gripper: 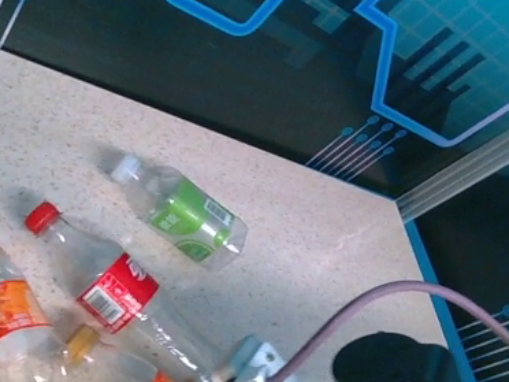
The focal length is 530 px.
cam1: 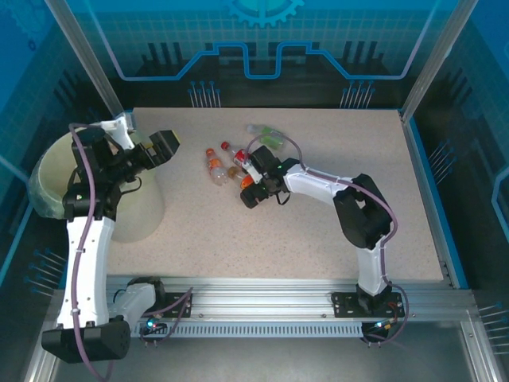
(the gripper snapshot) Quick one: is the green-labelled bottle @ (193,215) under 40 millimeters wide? No
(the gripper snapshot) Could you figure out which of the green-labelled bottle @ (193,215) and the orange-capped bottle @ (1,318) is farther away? green-labelled bottle
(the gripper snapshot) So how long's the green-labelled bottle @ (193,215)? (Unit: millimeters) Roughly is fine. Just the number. 160
